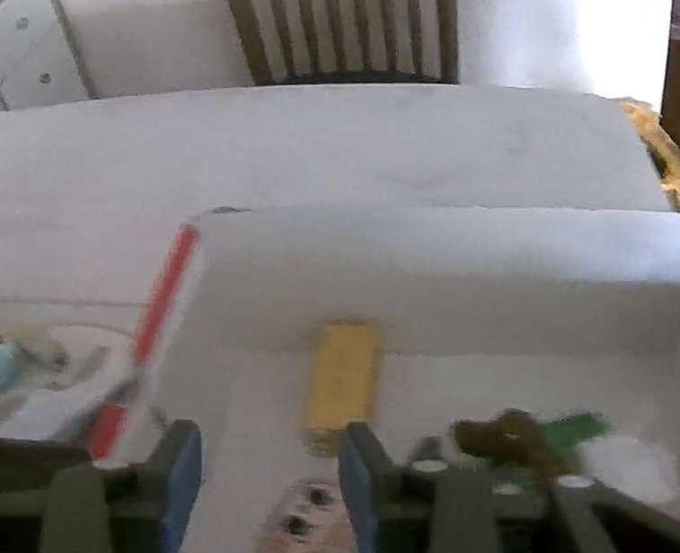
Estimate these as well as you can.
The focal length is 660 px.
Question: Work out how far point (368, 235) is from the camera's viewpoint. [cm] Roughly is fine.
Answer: 35

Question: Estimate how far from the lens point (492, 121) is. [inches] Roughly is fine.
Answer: 22

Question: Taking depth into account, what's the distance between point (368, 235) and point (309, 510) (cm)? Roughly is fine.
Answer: 14

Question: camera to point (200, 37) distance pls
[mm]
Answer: 1323

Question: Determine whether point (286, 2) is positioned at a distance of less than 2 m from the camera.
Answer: yep

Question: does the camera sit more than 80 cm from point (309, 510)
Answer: nope

